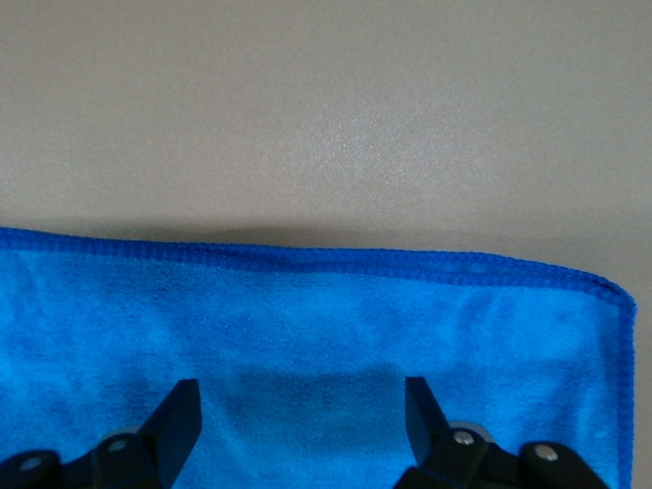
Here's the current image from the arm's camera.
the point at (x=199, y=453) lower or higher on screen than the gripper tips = lower
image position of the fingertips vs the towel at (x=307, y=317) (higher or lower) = lower
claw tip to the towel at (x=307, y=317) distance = 3.2 cm
